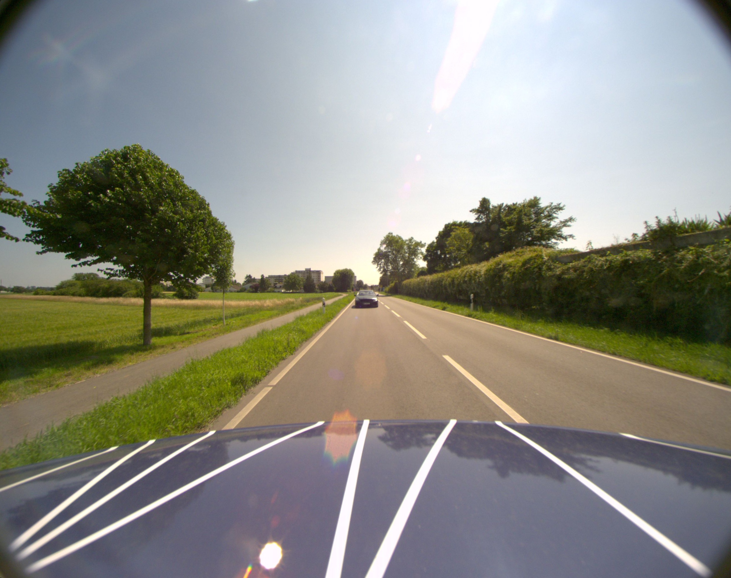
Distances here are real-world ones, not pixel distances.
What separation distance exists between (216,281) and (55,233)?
325 inches

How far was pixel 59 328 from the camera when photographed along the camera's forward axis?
17.7m

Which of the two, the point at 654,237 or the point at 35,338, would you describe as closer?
the point at 654,237

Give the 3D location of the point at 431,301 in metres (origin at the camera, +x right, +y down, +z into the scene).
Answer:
(6.19, 0.94, 24.63)

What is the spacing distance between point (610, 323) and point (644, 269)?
2.06 metres

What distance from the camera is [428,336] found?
869 centimetres

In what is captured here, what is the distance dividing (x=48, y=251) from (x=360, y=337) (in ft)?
37.8

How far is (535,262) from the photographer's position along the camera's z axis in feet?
37.3

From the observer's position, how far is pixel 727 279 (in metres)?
5.19

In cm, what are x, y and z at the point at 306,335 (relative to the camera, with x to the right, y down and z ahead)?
(-201, 145, 853)

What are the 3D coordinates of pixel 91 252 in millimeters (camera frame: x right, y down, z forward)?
(-10501, -1486, 9788)

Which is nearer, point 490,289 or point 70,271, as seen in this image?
point 70,271

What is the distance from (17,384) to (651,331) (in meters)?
16.7

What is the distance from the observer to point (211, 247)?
450 inches

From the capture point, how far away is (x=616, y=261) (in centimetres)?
762

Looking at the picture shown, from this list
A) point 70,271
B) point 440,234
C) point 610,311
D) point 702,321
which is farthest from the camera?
point 440,234

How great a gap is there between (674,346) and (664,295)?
4.37 feet

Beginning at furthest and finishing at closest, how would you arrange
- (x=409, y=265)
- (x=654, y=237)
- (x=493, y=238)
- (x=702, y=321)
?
(x=409, y=265) > (x=493, y=238) > (x=654, y=237) > (x=702, y=321)

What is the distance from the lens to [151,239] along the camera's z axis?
10.1 m

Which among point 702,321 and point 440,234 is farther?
point 440,234

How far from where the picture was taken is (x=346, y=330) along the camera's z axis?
10.4 meters

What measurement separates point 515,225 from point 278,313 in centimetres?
2355

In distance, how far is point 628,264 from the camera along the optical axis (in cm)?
701
